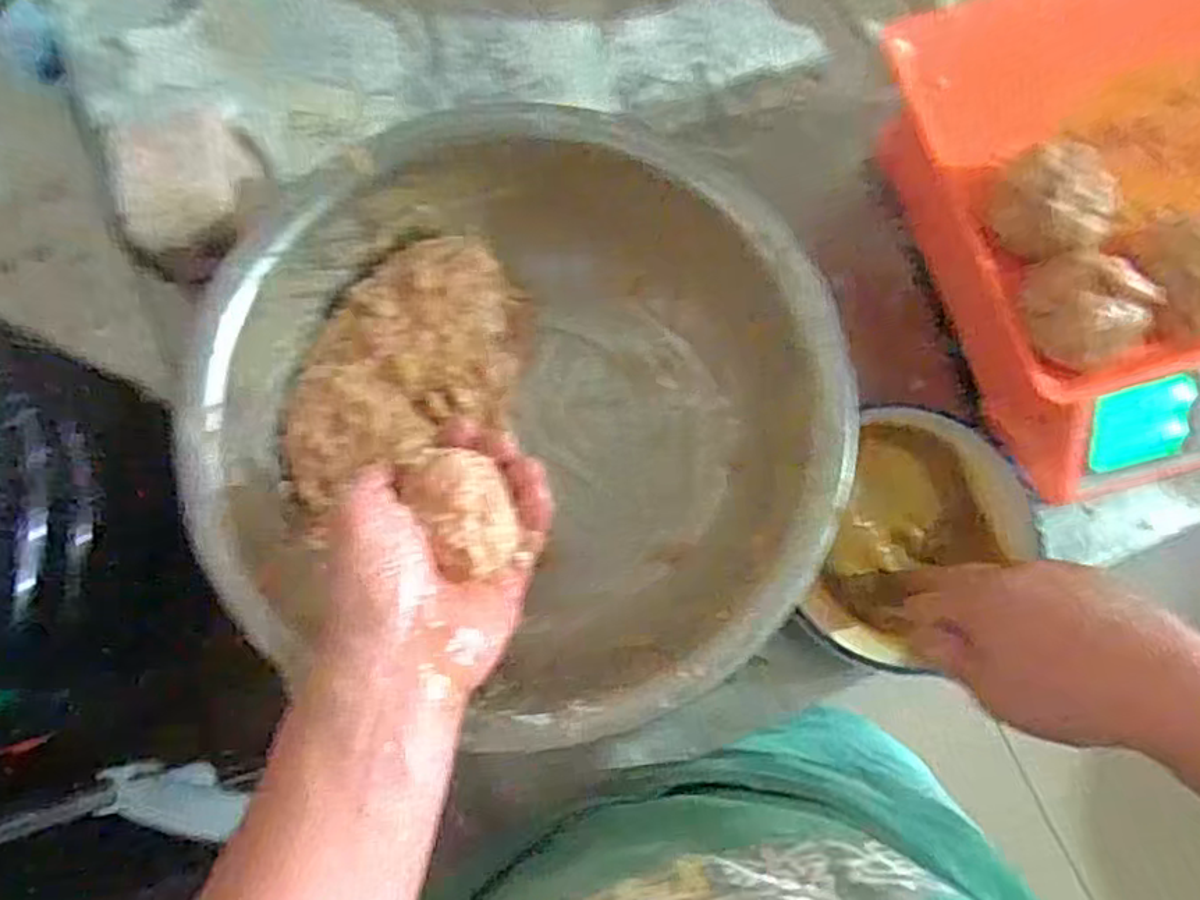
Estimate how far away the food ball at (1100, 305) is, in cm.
41.4
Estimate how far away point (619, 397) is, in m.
0.45
